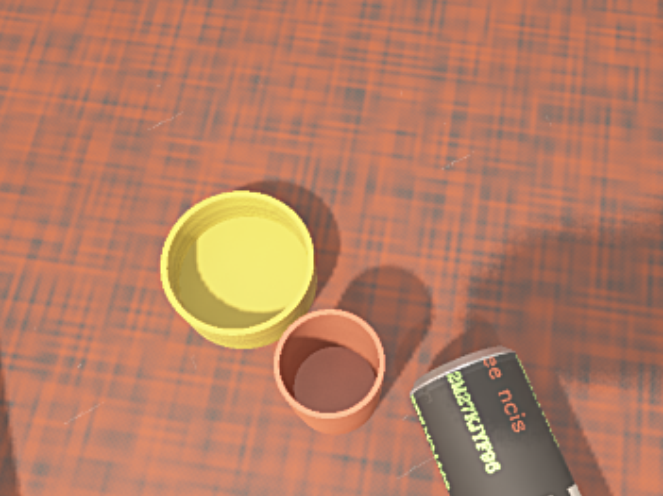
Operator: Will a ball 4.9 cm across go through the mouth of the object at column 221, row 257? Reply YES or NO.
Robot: YES
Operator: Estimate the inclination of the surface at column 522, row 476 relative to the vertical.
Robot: 87 deg
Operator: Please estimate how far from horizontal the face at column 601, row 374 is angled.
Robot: 0 deg
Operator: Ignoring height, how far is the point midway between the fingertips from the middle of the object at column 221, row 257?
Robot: 14.3 cm
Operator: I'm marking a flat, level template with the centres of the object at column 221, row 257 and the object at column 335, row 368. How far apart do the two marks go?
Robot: 7.5 cm
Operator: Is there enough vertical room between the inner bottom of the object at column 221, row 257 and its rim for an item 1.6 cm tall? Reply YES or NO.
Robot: YES
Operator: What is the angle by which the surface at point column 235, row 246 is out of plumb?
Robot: 90 deg
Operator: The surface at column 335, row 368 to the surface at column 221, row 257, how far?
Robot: 8.5 cm
